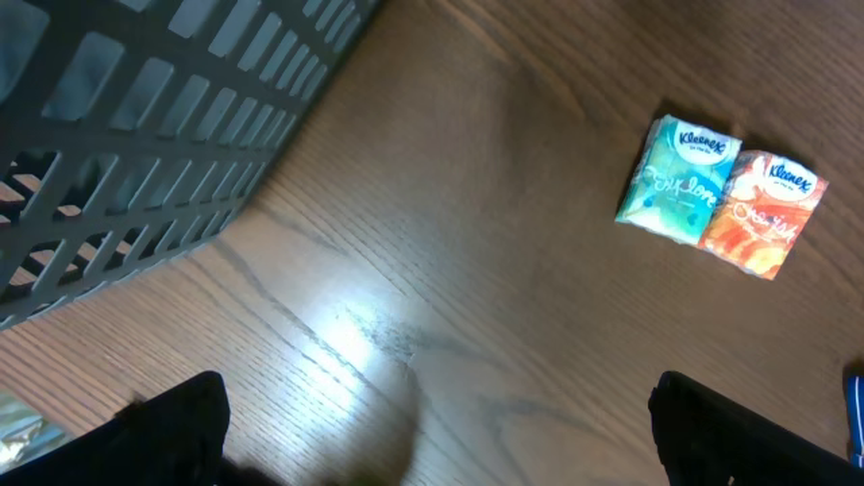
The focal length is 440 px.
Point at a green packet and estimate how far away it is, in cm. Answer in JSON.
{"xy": [672, 197], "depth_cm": 28.4}
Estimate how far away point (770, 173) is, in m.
0.279
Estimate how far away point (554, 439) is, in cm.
33.6
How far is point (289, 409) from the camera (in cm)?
34.7
